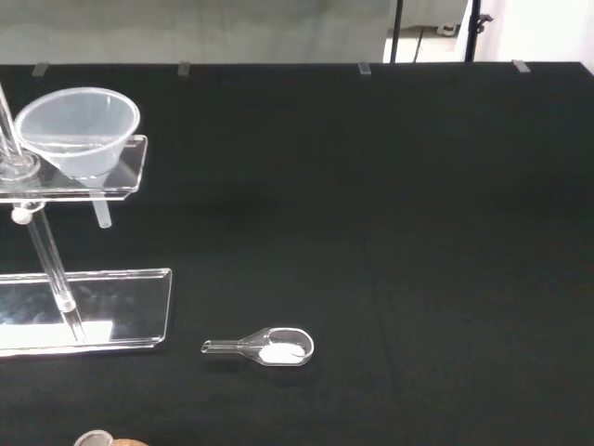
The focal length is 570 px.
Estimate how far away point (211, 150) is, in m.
0.789
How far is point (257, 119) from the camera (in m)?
0.851
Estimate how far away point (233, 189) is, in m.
0.728
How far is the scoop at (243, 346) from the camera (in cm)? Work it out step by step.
Actual span ~ 10.7 cm
Edges: (202, 346), (314, 346)
Apparent span = 314 - 202 = 112 px
Depth = focal length * actual span / apparent span = 570 * 10.7 / 112 = 54.5 cm
